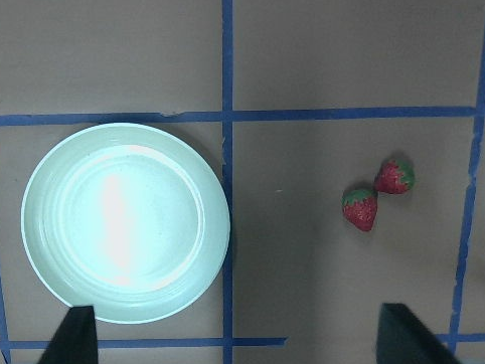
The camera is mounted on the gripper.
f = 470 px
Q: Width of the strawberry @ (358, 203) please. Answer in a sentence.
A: The breadth of the strawberry @ (358, 203) is about 0.031 meters.
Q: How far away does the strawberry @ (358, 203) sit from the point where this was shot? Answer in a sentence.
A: The range from the camera to the strawberry @ (358, 203) is 0.439 meters.
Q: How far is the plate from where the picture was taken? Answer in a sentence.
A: The camera is separated from the plate by 0.464 meters.
